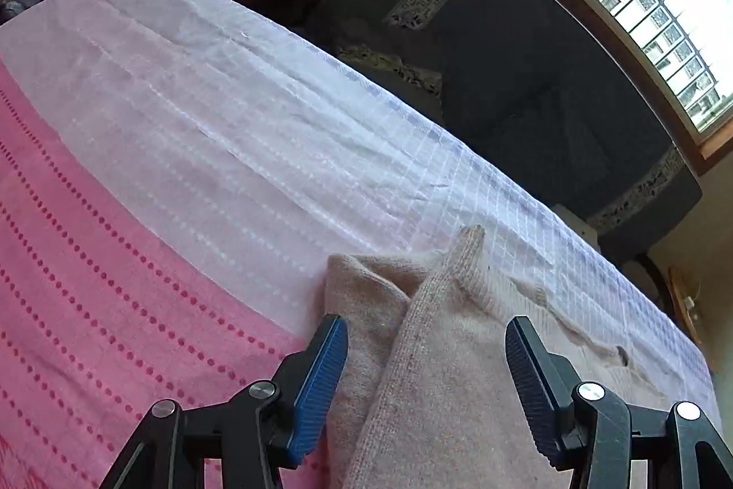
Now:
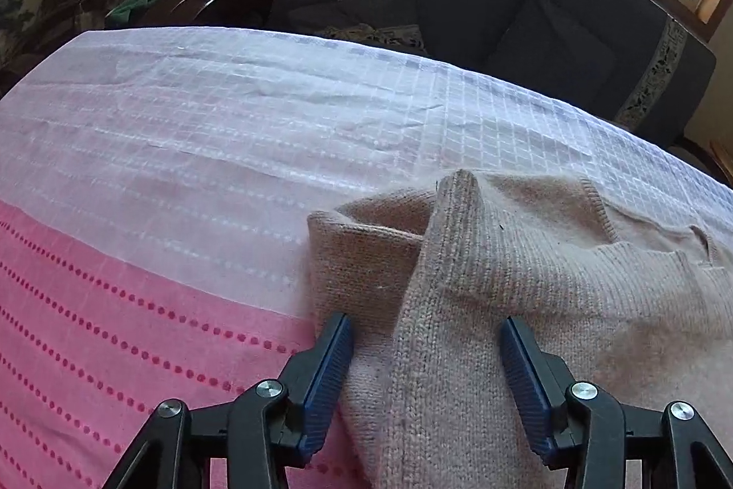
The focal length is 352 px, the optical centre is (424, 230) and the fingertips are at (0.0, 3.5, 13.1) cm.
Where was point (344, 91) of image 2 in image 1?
[374, 145]
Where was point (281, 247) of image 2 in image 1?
[295, 275]
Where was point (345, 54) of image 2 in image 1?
[383, 105]
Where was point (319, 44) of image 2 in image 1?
[363, 85]
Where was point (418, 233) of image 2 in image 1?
[408, 301]
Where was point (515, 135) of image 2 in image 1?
[498, 231]
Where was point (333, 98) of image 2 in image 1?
[363, 150]
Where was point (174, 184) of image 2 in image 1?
[214, 181]
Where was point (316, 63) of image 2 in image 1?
[356, 106]
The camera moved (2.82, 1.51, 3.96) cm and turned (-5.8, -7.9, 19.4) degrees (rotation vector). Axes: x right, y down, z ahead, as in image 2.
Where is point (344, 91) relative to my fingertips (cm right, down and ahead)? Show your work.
In image 1: (374, 145)
Lens distortion: too large to triangulate
Depth by eye ≈ 23.5 cm
Right of the camera ≈ -5.8 cm
Down from the camera ≈ -10.0 cm
Offset = (right, down, depth) − fingertips = (-5.8, -10.0, 23.5) − (0.0, 3.5, 13.1) = (-5.8, -13.5, 10.4) cm
Would the fingertips close on that exact spot? no
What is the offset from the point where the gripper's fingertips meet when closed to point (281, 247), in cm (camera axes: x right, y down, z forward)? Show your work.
In image 1: (295, 275)
Lens distortion: small
Corrected for the turn = (295, 275) rotated by (5.8, 7.9, -19.4) degrees = (363, 269)
Shift in x = 363 − 281 = 82 px
Pixels from centre = 363 − 424 = -61 px
Depth = (focal length × move right − pixels from centre × move ahead) / shift = (352 × 2.82 − (-61) × 3.96) / 82 = (992.64 − (-241.56)) / 82 = 1234.2 / 82 = 15.1 cm
Right of the camera ≈ -6.5 cm
Down from the camera ≈ 0.8 cm
Offset = (right, down, depth) − fingertips = (-6.5, 0.8, 15.1) − (0.0, 3.5, 13.1) = (-6.5, -2.7, 2.0) cm
Would the fingertips close on that exact spot? no
